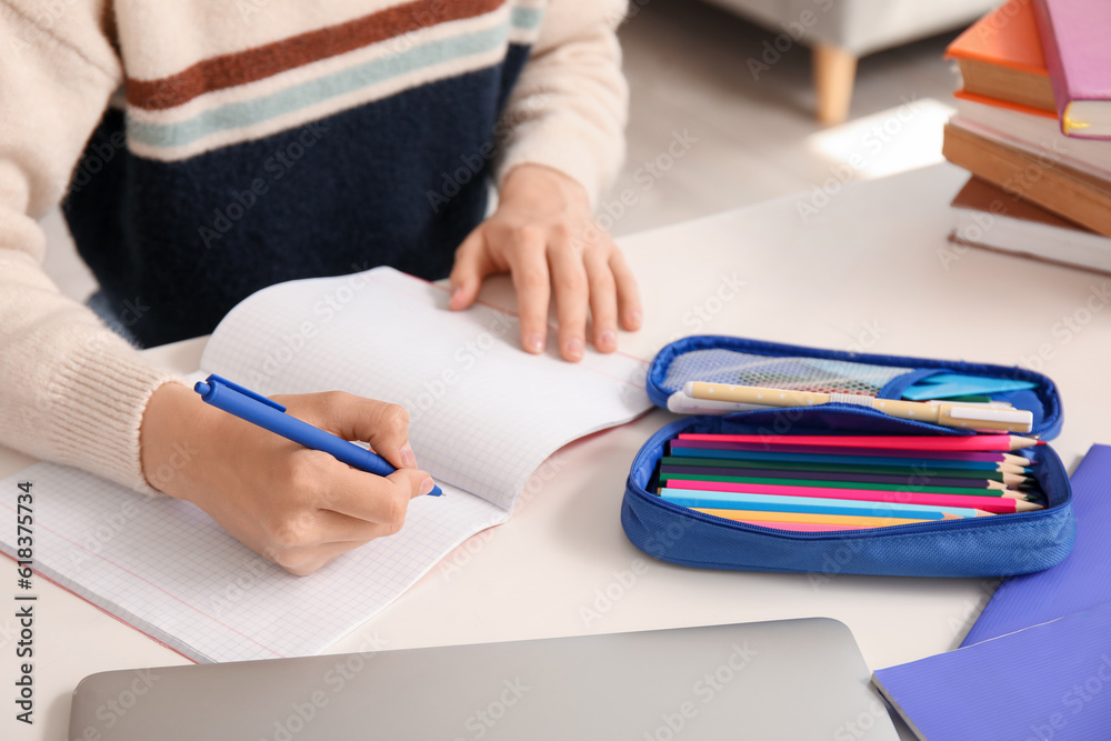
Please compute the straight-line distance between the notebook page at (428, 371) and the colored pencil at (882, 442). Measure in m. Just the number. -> 0.235
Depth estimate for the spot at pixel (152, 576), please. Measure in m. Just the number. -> 0.690
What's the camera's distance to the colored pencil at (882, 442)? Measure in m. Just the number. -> 0.719
